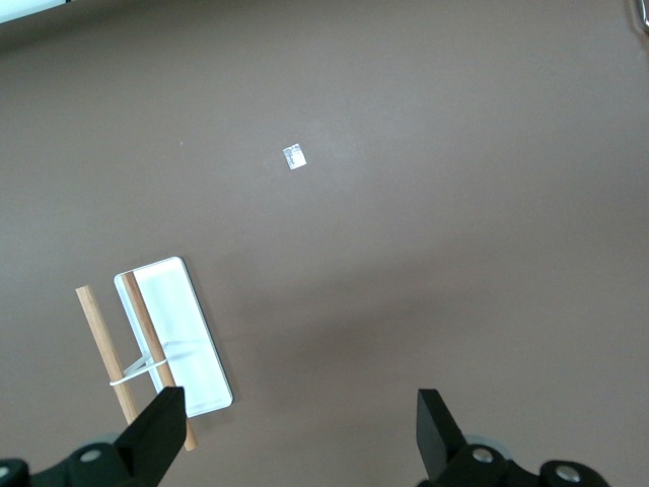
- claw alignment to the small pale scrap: 1.5 inches left; 6.4 inches up
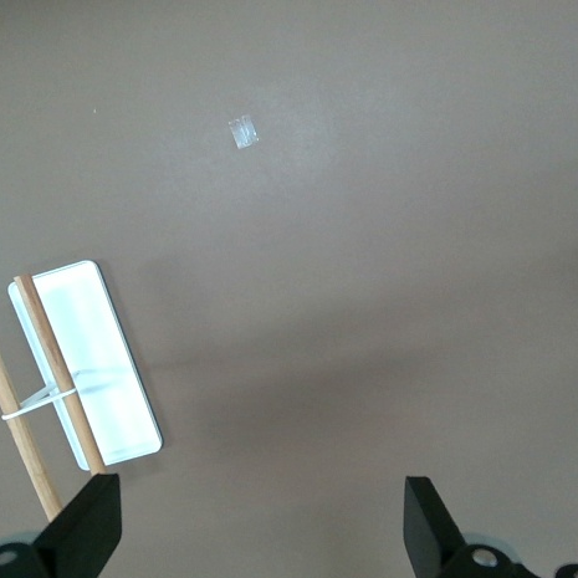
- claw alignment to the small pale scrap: 1.8 inches left; 8.7 inches up
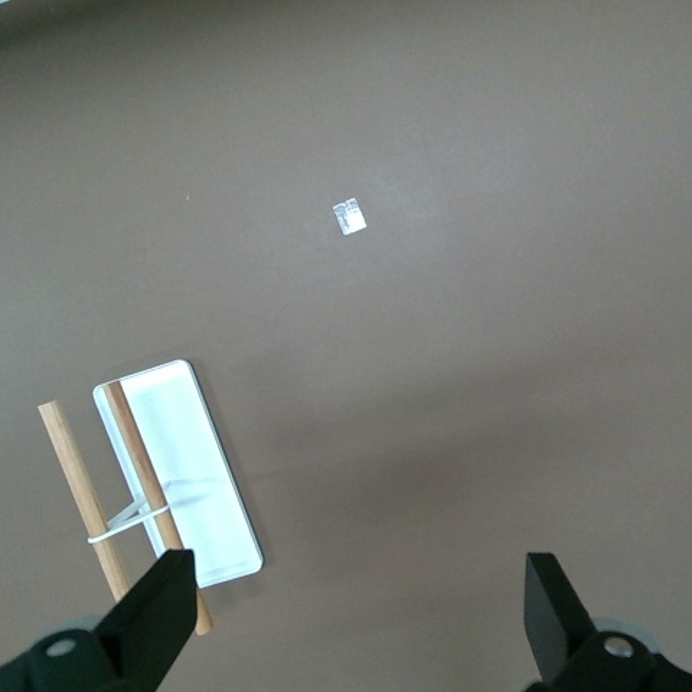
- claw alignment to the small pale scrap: 1.5 inches left; 6.4 inches up
